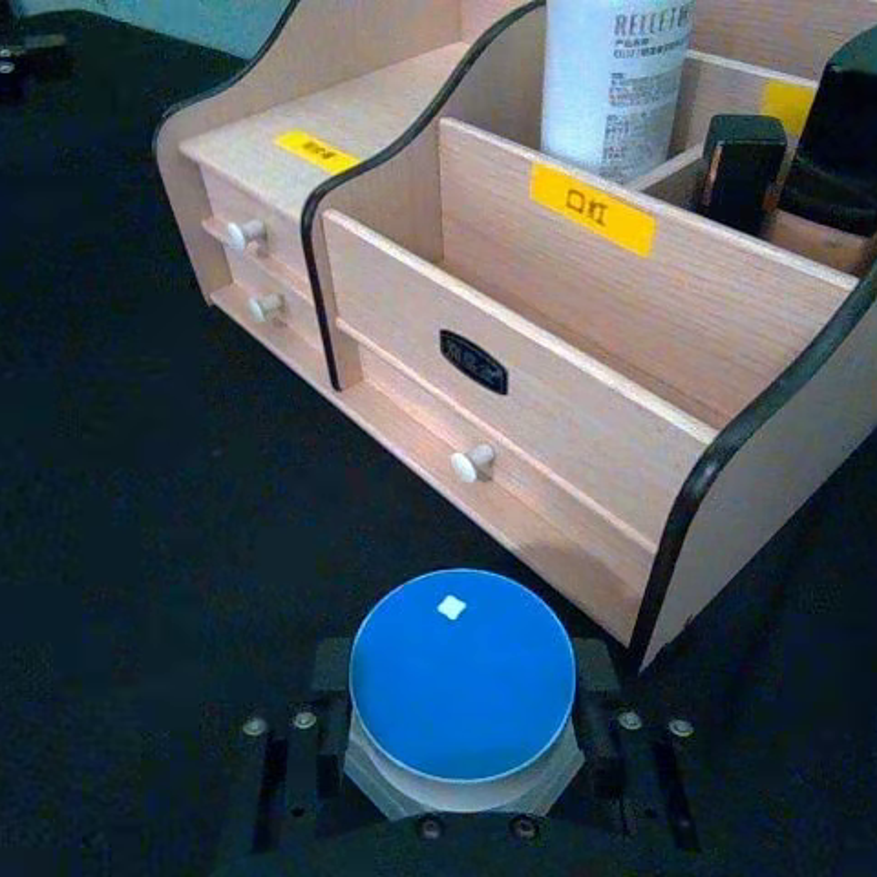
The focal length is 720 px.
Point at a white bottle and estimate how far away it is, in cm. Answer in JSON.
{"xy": [612, 50], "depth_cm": 21.3}
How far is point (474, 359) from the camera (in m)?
0.223
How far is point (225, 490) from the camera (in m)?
0.288
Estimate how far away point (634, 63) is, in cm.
21.4
